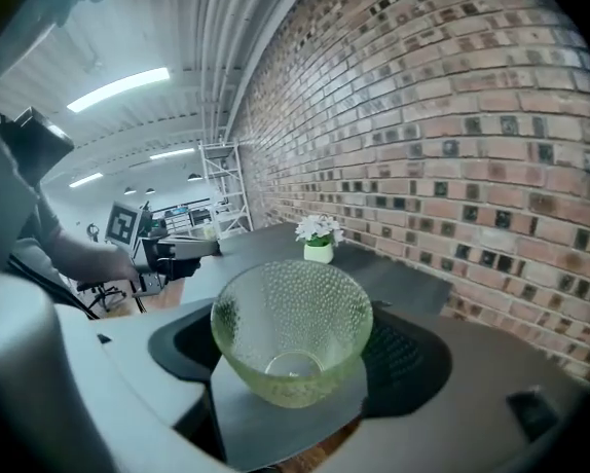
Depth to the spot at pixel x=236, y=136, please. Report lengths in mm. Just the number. 2277
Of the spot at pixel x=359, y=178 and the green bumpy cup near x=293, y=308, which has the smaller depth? green bumpy cup near x=293, y=308
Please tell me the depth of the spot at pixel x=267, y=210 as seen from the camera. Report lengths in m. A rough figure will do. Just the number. 1.83
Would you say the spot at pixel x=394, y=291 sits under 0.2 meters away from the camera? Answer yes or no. no
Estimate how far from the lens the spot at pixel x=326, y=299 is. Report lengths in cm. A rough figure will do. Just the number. 9
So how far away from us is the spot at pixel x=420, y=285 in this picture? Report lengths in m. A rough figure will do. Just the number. 0.42
